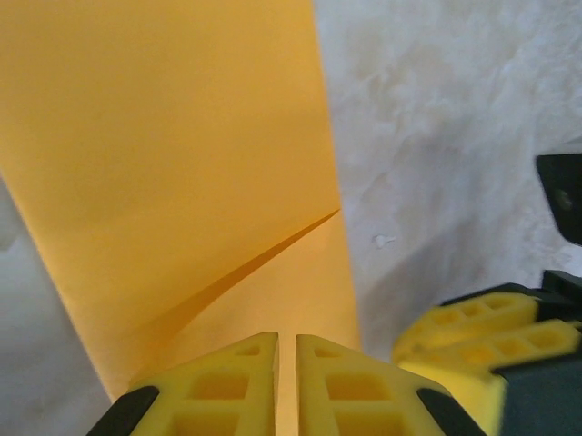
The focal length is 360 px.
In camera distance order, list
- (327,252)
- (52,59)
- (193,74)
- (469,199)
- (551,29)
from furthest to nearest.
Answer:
(551,29)
(469,199)
(327,252)
(193,74)
(52,59)

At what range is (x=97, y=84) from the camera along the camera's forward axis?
0.271 ft

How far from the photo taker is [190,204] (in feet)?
0.334

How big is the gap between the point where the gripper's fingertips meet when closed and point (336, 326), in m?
0.063

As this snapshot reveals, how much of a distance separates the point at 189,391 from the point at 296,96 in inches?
3.70

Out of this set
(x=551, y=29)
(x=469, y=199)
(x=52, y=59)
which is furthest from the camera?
(x=551, y=29)

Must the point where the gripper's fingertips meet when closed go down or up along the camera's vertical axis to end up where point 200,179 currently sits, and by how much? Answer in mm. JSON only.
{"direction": "up", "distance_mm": 46}

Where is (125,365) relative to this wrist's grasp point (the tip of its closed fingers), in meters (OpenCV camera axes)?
(-0.044, 0.005, 0.003)

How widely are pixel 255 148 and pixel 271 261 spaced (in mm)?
39

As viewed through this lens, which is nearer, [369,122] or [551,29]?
[369,122]

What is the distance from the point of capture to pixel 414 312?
0.194 metres

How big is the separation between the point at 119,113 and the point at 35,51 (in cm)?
2.0

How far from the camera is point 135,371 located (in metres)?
0.098

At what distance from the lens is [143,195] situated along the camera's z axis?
3.66 inches

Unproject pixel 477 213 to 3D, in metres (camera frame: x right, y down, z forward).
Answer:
(0.123, -0.005, 0.228)

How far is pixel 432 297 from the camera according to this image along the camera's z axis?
0.671ft

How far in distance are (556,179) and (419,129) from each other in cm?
6.1

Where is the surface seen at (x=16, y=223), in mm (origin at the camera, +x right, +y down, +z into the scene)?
(-58, 1, 77)

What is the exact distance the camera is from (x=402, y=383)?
6.6cm

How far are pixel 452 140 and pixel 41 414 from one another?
0.672 feet

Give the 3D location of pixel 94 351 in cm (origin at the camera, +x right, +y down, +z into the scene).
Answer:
(-4.9, 3.4, 9.1)

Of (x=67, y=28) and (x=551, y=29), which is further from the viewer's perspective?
(x=551, y=29)

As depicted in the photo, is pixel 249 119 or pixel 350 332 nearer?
pixel 249 119

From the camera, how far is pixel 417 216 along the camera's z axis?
181 mm

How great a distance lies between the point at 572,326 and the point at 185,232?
0.137 m

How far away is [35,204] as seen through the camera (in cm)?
7.8

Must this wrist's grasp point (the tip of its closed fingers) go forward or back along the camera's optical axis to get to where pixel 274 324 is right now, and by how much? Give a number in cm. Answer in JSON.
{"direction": "forward", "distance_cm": 3.5}
